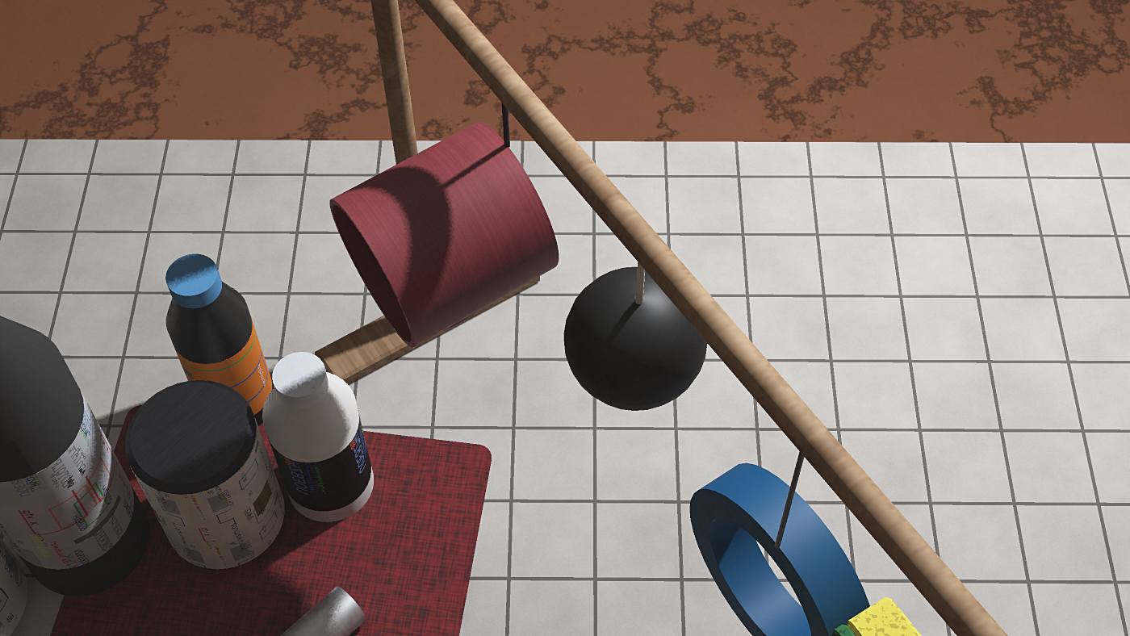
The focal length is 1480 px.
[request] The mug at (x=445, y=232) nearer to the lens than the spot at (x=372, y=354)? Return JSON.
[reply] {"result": true}
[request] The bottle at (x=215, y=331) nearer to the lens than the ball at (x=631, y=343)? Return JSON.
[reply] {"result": false}
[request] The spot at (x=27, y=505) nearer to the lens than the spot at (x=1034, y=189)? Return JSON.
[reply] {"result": true}
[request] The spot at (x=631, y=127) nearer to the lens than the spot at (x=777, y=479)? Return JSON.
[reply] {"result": false}
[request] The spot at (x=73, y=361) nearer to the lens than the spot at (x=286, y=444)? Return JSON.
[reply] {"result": false}
